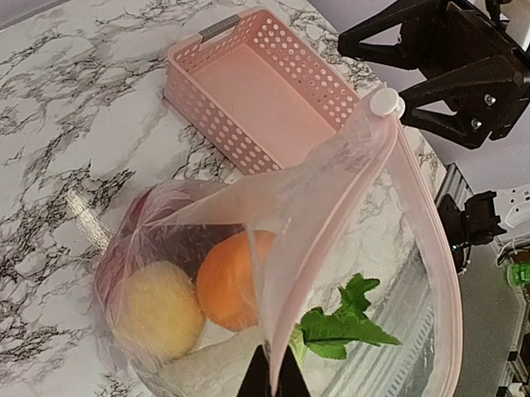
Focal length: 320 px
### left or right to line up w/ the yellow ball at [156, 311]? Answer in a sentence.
To line up with the yellow ball at [156, 311], the gripper must shift left.

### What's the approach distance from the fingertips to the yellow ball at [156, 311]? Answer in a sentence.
Moving straight along its axis, the tool tip reaches the level of the yellow ball at [156, 311] after 8 cm.

